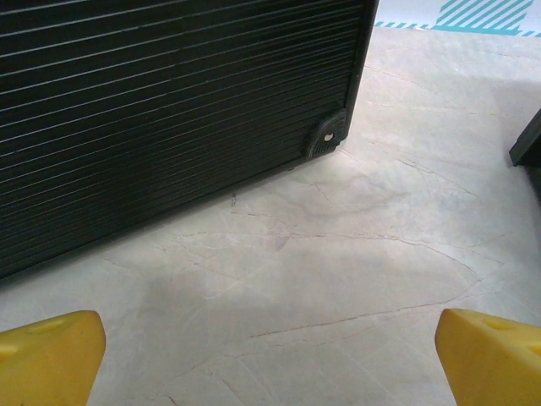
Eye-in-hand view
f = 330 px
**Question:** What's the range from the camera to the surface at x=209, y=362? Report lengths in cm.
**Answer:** 14.2 centimetres

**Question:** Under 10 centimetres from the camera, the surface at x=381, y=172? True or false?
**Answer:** false

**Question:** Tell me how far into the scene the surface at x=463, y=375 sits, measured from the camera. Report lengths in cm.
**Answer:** 8.1 centimetres

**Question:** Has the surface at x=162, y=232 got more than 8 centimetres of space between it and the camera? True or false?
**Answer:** true

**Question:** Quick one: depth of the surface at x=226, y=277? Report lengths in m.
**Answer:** 0.168 metres

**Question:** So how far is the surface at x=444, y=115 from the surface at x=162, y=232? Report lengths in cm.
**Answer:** 22.1 centimetres

